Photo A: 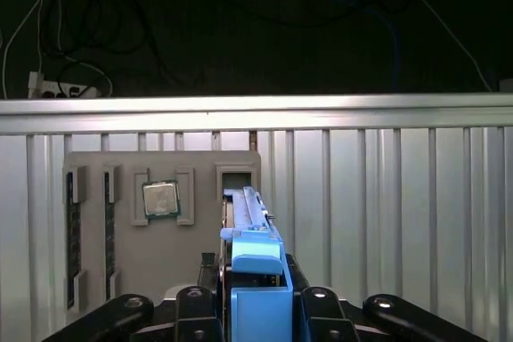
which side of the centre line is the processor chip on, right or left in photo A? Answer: left
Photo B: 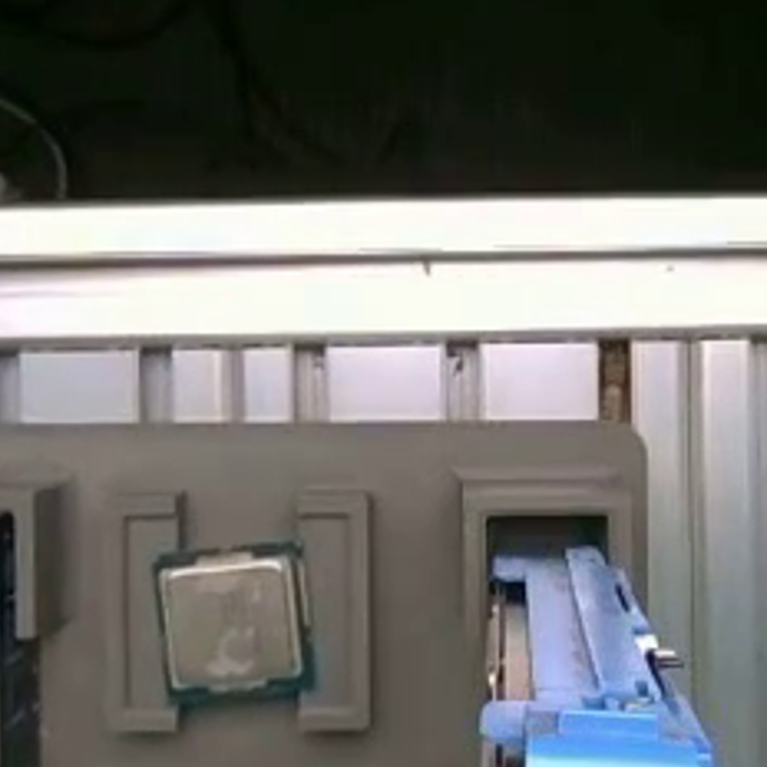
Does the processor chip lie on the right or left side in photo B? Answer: left
